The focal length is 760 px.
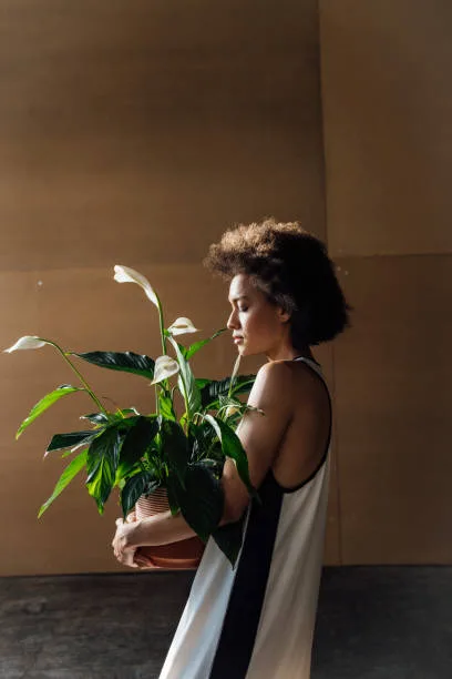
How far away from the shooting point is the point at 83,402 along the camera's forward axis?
381 cm

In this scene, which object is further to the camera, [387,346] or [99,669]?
[387,346]

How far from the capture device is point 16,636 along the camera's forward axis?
3.35 metres

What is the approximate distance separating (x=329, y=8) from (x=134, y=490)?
10.2 ft

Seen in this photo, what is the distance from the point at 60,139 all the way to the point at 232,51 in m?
0.98

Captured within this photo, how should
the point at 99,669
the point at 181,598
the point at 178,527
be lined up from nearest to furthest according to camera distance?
the point at 178,527 < the point at 99,669 < the point at 181,598

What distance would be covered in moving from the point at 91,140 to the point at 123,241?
54 centimetres

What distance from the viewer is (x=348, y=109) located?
3.80m

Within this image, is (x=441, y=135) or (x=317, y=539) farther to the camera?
(x=441, y=135)

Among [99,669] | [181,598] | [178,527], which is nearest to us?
[178,527]

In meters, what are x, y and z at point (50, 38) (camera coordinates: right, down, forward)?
(-0.90, -1.54, 3.88)

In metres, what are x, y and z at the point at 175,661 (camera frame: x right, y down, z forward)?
(-0.10, 0.64, 1.50)

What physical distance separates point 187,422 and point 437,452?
7.98 ft

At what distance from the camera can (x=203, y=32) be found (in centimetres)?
386

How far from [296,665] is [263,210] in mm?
2655

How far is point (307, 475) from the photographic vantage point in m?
1.55

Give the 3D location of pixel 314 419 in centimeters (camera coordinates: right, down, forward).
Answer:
(18, 16, 155)

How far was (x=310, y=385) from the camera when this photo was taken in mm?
1570

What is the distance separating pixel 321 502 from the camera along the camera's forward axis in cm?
155

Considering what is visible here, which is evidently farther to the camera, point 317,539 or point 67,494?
point 67,494

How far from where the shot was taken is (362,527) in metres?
3.75

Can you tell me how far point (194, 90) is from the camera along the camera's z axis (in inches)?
152

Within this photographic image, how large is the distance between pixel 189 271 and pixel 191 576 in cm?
153
